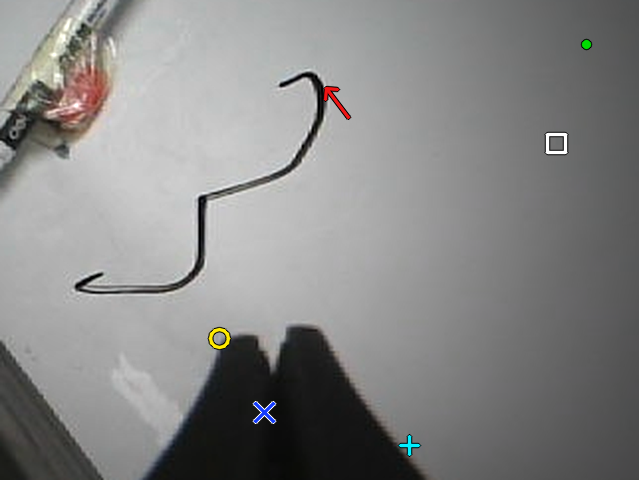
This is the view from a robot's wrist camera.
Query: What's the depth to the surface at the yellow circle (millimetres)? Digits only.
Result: 312
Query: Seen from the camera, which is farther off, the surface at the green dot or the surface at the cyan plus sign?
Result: surface at the green dot
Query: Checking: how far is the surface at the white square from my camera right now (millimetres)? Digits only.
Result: 304
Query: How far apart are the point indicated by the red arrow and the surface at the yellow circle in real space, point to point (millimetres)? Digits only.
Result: 99
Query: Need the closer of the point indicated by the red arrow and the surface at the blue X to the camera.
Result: surface at the blue X
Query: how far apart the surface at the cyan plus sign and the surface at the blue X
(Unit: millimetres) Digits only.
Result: 189
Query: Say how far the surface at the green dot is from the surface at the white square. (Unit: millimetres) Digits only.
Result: 39
